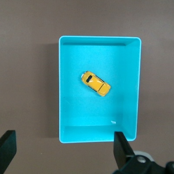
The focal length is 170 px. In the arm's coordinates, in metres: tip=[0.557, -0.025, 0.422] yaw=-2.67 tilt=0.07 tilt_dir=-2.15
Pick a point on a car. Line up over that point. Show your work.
Car: pixel (95, 84)
Spot straight below the gripper: (65, 82)
Error right in the image ≈ 0.098 m
Error up in the image ≈ -0.004 m
Image right, in the arm's axes = (cos(yaw), sin(yaw)) = (cos(-2.67), sin(-2.67)) = (-0.891, -0.454)
Image up, in the arm's axes = (-sin(yaw), cos(yaw)) = (0.454, -0.891)
Move = error right · image right + error up · image up = 0.098 · (-0.891, -0.454) + (-0.004) · (0.454, -0.891) = (-0.089, -0.041) m
New position = tip + move = (0.557, -0.025) + (-0.089, -0.041) = (0.468, -0.066) m
Distance to move = √((-0.089)² + (-0.041)²) = 0.098 m
Lined up before moving (within 0.02 m)? 0.098 ≥ 0.02, so no
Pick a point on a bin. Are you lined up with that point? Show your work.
Bin: pixel (99, 38)
Spot straight below the gripper: (65, 82)
Error right in the image ≈ 0.101 m
Error up in the image ≈ 0.138 m
Image right, in the arm's axes = (cos(yaw), sin(yaw)) = (cos(-2.67), sin(-2.67)) = (-0.891, -0.454)
Image up, in the arm's axes = (-sin(yaw), cos(yaw)) = (0.454, -0.891)
Move = error right · image right + error up · image up = 0.101 · (-0.891, -0.454) + 0.138 · (0.454, -0.891) = (-0.027, -0.169) m
New position = tip + move = (0.557, -0.025) + (-0.027, -0.169) = (0.530, -0.194) m
Distance to move = √((-0.027)² + (-0.169)²) = 0.171 m
Lined up (within 0.02 m)? 0.171 ≥ 0.02, so no
